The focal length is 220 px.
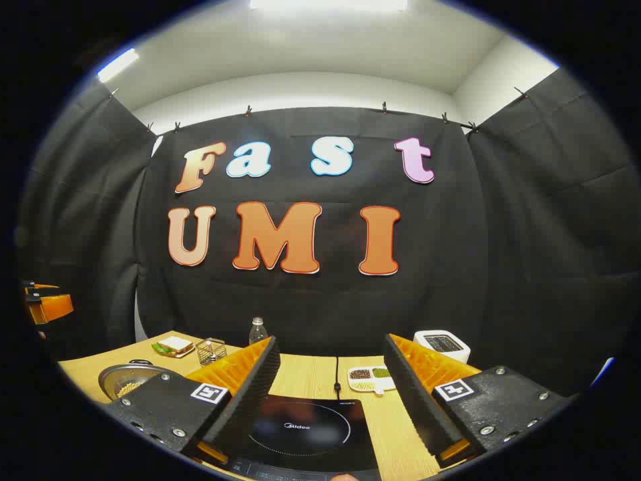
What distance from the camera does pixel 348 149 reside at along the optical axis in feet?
3.14

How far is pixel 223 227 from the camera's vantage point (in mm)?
908

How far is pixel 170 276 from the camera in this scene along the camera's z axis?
84.2 centimetres

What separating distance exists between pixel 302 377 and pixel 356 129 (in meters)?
1.25

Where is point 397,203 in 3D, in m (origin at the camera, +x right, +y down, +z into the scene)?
(0.340, -0.188, 0.899)

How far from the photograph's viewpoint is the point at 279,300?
865mm

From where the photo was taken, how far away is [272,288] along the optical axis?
0.87m

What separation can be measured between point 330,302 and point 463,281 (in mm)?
617

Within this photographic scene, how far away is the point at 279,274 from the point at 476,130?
145.2cm

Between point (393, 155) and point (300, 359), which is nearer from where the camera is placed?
point (300, 359)

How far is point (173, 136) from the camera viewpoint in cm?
94.0

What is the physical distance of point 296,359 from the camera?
0.70 metres

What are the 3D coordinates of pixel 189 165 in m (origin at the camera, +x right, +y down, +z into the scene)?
(-0.708, -0.460, 0.935)

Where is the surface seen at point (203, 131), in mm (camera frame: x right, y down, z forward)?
(-698, -732, 976)

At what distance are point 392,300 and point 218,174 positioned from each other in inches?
41.18

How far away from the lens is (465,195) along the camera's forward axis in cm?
87.9

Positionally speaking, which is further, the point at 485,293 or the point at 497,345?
the point at 485,293

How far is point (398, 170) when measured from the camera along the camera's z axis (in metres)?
0.92

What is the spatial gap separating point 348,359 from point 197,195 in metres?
1.06

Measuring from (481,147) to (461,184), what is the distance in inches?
13.52
